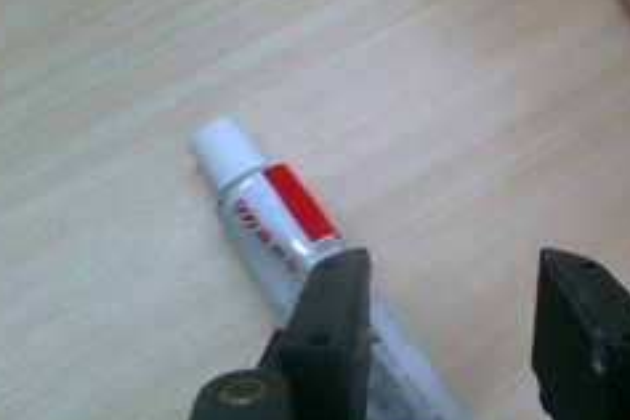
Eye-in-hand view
In reality, the white cap is 1.2 centimetres wide.
The camera is separated from the white tube by 13.4 centimetres.
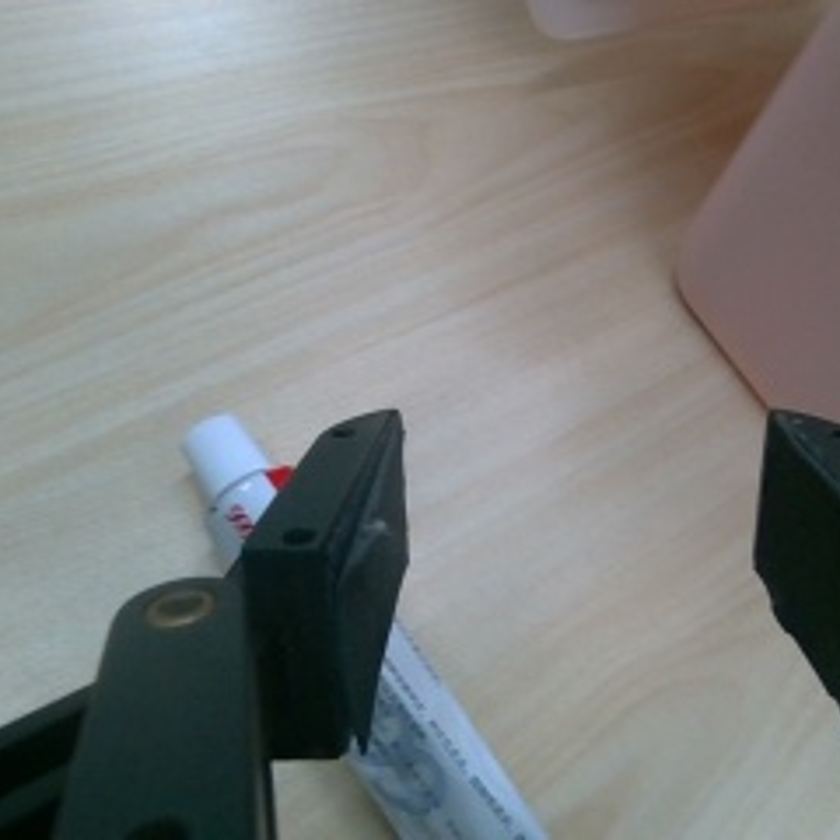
The camera is separated from the white tube at (435, 778) by 13.5 centimetres.
